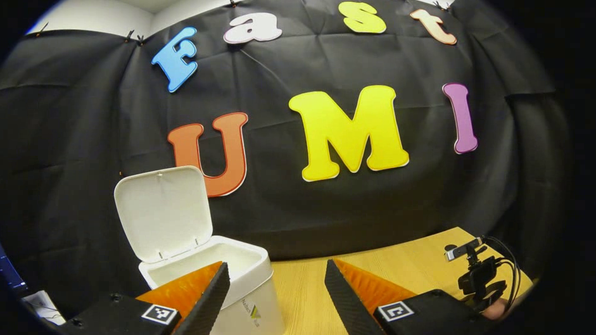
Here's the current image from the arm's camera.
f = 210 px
Please report the distance between the lens and the surface at <348, 136>.
=> The surface at <348, 136> appears at a camera distance of 58cm.
Give me the depth of the white desktop bin near <246, 313>.
=> From the look of it, the white desktop bin near <246, 313> is 22cm from the camera.
Find the distance between the surface at <189, 176> and the camera.
=> The z-distance from the camera to the surface at <189, 176> is 35cm.
Find the depth of the surface at <126, 101>.
=> From the look of it, the surface at <126, 101> is 58cm from the camera.
Depth of the surface at <293, 126> from the viewer?
=> The distance from the camera to the surface at <293, 126> comes out to 59cm.
Could you estimate how far the surface at <260, 121> is from the camera?
=> From the viewpoint of this photo, the surface at <260, 121> is 60cm away.
